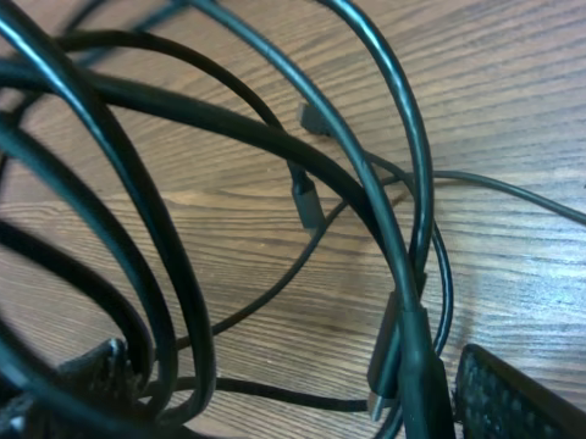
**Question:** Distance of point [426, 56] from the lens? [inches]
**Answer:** 9.6 inches

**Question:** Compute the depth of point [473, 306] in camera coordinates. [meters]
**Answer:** 0.194 meters

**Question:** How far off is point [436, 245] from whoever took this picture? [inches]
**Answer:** 8.2 inches

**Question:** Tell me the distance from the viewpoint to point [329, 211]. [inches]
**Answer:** 10.0 inches

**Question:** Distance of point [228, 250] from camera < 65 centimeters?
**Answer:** Yes

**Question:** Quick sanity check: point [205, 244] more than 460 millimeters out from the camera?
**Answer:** No

